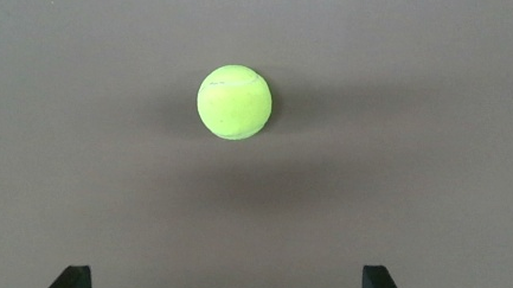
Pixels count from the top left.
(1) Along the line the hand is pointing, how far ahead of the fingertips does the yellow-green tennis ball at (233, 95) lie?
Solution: approximately 236 mm
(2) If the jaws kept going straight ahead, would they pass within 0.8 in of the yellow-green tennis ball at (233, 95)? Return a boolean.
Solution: false
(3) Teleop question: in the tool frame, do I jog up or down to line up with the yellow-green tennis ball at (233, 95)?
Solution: up
